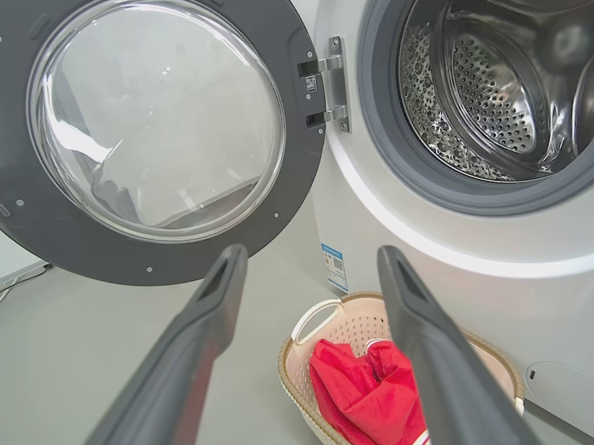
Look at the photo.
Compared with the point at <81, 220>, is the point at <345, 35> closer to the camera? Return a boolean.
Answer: false
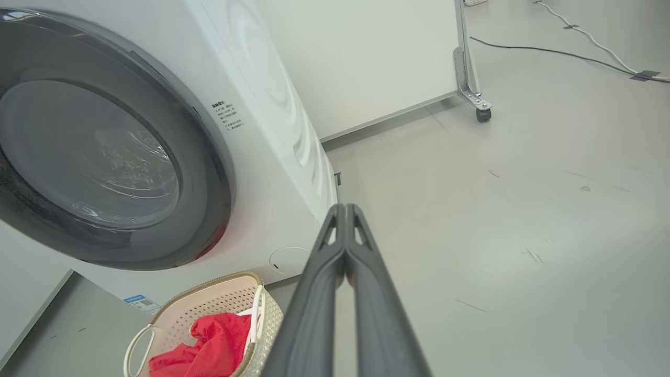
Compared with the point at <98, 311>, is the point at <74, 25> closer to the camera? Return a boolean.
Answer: true
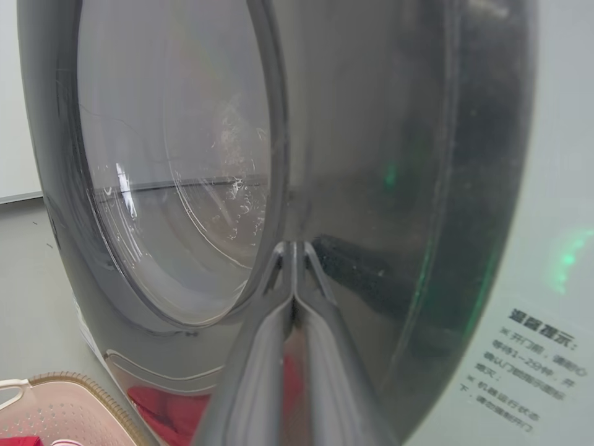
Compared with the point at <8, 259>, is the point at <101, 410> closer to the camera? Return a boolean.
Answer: true
